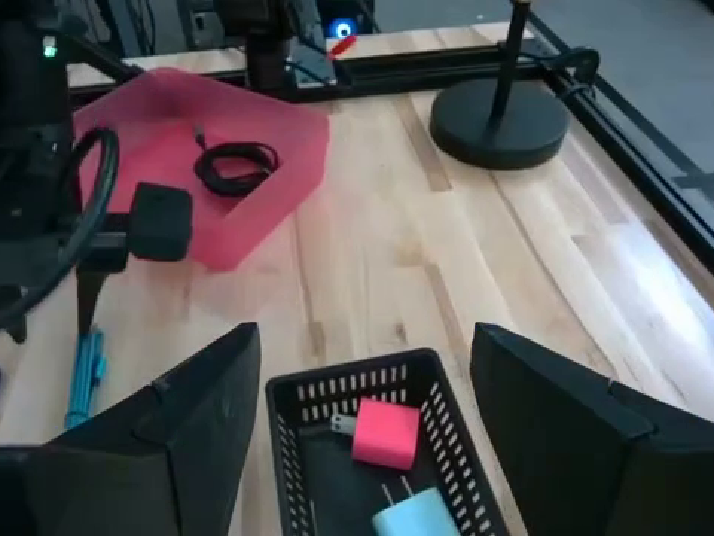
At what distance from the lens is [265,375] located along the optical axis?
1.219ft

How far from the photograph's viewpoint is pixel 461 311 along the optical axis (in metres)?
0.413

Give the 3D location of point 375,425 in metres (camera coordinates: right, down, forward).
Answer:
(0.011, 0.100, 0.311)

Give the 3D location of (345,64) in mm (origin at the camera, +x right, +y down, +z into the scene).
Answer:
(-16, -281, 667)

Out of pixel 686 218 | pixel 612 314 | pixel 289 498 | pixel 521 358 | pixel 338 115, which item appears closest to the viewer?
pixel 521 358

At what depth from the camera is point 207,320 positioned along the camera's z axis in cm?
40.4

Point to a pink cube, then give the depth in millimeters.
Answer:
(384,434), 309 millimeters

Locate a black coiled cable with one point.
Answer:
(235, 167)

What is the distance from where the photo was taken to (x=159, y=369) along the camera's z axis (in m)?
0.374

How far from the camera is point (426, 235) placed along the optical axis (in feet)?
1.548

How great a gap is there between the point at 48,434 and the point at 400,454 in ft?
0.833

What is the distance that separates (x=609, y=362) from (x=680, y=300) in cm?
9.9

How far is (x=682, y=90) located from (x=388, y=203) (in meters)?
2.613

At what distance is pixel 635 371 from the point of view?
1.233 feet

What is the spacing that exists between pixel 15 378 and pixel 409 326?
31.8cm

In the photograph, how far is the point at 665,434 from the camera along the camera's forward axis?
0.211 feet

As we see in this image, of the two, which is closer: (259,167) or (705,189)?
(259,167)

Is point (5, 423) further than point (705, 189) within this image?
No

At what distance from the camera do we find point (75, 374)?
0.354 m
